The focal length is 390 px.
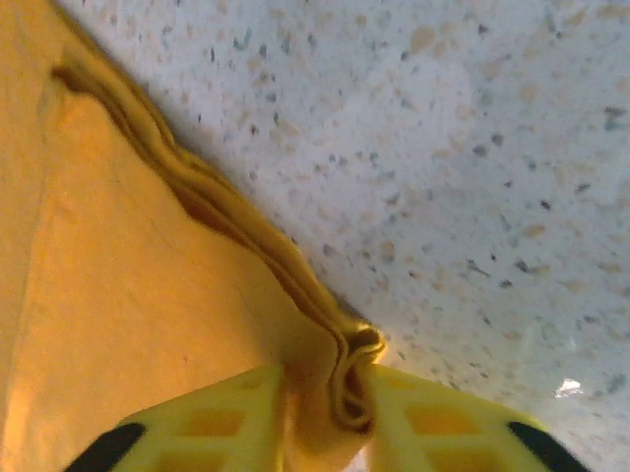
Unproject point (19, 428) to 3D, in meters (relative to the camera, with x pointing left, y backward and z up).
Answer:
(0.157, -0.202, -0.100)

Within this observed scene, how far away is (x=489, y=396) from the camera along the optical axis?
0.272ft

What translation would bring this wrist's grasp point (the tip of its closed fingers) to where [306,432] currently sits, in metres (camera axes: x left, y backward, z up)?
(0.004, -0.003, -0.014)

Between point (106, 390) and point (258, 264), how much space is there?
0.104m

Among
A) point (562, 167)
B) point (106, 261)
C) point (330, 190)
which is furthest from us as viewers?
point (106, 261)

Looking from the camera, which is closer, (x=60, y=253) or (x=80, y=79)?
(x=80, y=79)

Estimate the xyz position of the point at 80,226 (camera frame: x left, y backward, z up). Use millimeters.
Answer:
(76, -124, 4)

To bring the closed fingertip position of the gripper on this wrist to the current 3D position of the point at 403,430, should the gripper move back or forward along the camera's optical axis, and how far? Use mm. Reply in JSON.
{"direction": "back", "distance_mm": 32}

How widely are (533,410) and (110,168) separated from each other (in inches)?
4.70

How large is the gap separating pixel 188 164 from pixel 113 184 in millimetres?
28

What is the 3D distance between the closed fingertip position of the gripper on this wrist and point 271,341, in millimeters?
16

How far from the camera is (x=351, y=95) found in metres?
0.075

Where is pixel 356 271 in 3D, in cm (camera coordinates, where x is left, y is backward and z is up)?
(-0.9, -8.8, -0.7)

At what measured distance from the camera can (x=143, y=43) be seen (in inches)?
3.69

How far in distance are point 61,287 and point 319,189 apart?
0.114 metres

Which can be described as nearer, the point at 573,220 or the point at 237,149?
the point at 573,220

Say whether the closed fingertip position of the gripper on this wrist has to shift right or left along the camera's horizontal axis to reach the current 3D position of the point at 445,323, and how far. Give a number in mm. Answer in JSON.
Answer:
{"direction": "right", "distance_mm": 26}

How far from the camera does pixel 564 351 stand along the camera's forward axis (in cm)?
7.3

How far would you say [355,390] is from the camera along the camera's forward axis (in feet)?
0.296

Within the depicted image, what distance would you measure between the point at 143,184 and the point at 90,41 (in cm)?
4.0

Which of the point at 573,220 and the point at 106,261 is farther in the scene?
the point at 106,261

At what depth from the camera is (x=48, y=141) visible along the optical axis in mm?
117

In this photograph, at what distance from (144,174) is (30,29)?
2.18 inches

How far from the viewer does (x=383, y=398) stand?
0.072m

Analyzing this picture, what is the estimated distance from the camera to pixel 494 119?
0.065 metres

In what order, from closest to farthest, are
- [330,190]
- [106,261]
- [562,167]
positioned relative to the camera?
[562,167], [330,190], [106,261]

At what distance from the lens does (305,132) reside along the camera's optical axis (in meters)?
0.082
